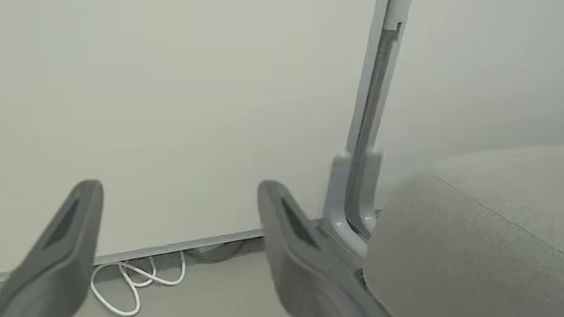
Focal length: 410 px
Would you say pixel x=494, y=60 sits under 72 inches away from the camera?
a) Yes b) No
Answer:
a
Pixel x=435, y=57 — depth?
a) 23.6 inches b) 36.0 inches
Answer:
b
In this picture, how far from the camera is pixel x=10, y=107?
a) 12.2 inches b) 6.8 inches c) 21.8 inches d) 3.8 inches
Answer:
c
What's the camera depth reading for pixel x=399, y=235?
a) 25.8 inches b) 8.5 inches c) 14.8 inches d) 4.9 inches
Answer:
a
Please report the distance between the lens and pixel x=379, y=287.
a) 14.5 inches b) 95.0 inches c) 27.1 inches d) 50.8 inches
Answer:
c
